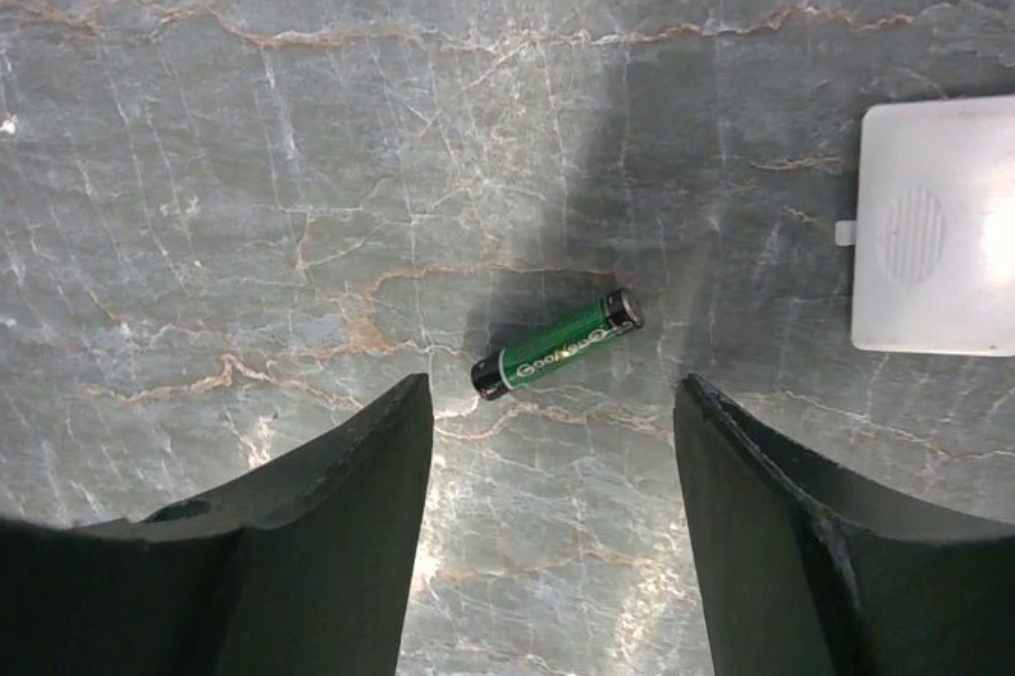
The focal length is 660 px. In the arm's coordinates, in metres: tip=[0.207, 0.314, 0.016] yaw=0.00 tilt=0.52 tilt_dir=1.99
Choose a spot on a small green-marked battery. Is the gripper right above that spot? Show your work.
Small green-marked battery: at (610, 317)
Spot straight below the gripper: (557, 379)
Error right in the picture ≈ 0.012 m
Error up in the picture ≈ 0.017 m
Picture right, in the arm's axes = (cos(yaw), sin(yaw)) = (cos(0.00), sin(0.00)) = (1.000, 0.000)
Picture up, in the arm's axes = (-sin(yaw), cos(yaw)) = (0.000, 1.000)
Move = error right × picture right + error up × picture up = 0.012 × (1.000, 0.000) + 0.017 × (0.000, 1.000) = (0.012, 0.017) m
Target = tip + move = (0.207, 0.314) + (0.012, 0.017) = (0.219, 0.331) m
Length of the move = √(0.012² + 0.017²) = 0.021 m
Lined up (within 0.02 m)? 0.021 ≥ 0.02, so no
